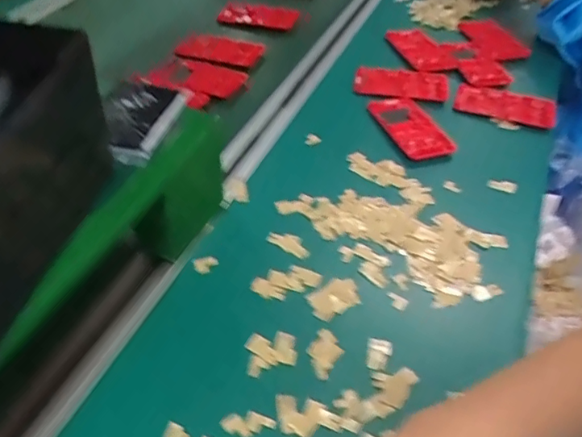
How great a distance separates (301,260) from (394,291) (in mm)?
89

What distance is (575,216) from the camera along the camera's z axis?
83.9 cm

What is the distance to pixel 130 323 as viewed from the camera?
1.473ft

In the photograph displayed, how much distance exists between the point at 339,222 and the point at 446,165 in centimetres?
17.3

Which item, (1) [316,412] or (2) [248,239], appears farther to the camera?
(2) [248,239]

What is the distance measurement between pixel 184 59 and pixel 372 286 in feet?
1.45

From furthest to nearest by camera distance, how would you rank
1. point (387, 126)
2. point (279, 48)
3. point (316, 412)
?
point (279, 48)
point (387, 126)
point (316, 412)

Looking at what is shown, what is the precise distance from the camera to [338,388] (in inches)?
16.47

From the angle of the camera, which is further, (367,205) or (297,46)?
(297,46)

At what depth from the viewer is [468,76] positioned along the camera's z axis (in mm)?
768

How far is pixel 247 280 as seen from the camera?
484 millimetres

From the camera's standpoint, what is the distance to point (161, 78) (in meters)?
0.73

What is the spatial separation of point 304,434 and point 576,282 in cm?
55.7

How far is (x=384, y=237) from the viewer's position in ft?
1.75

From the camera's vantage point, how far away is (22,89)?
368 millimetres

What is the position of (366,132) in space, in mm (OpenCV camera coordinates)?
(97, -110, 694)

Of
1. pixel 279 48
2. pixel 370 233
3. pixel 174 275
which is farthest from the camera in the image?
pixel 279 48

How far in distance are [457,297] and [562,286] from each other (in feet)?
1.25

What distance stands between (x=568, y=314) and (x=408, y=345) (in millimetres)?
406

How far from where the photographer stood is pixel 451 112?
27.59 inches

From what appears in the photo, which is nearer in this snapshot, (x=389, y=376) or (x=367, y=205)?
(x=389, y=376)

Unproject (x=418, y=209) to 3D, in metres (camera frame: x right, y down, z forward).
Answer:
(0.133, -0.010, 0.561)

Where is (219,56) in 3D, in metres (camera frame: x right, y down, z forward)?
(-0.101, -0.229, 0.764)
